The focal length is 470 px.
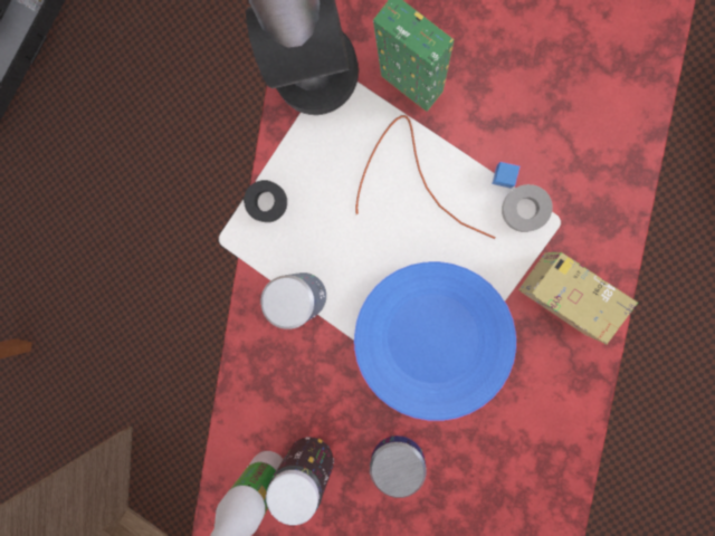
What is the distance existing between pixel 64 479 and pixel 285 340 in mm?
1182

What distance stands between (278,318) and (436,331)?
0.24 metres

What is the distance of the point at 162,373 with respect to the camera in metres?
1.78

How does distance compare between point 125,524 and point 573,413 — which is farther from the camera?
point 125,524

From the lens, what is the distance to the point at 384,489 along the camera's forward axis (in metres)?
0.70

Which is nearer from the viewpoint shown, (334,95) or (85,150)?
(334,95)

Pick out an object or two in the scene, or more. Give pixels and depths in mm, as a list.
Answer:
- box [412,53]: 549 mm
- jar [301,481]: 620 mm
- can [398,467]: 699 mm

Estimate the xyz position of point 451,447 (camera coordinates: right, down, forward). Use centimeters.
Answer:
(14.6, 27.8, 72.4)

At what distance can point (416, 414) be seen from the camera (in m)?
0.70

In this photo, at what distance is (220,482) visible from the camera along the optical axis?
0.77 m

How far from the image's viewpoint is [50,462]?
1840 millimetres

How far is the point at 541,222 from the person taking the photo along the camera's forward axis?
2.239ft

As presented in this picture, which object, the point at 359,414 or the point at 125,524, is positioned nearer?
the point at 359,414

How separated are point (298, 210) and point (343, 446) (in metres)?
0.38

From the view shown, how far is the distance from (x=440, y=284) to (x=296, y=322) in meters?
0.23

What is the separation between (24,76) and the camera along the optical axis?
179.0 cm

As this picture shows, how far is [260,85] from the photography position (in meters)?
1.71

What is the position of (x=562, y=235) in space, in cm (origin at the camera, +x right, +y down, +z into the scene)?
(30.6, -4.9, 69.8)
